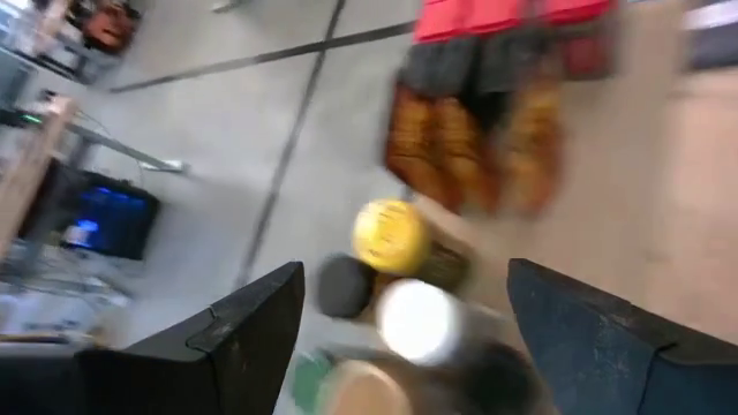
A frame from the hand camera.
the yellow lid seen at (390, 231) along-axis distance ahead of gripper: 5.1 in.
